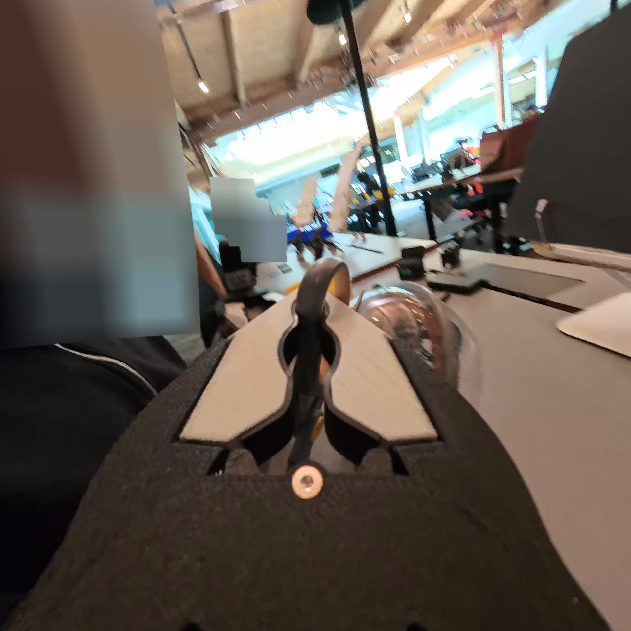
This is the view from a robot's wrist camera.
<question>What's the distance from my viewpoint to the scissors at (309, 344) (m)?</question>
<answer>0.117 m</answer>
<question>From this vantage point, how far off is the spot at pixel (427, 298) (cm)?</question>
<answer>26.7 cm</answer>
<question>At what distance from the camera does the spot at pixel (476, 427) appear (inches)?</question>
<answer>2.6 in</answer>
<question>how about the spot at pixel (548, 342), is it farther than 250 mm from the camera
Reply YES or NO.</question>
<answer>YES</answer>
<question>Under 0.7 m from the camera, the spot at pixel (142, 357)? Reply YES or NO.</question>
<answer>YES</answer>
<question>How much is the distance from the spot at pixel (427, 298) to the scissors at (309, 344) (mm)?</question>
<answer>191 mm</answer>
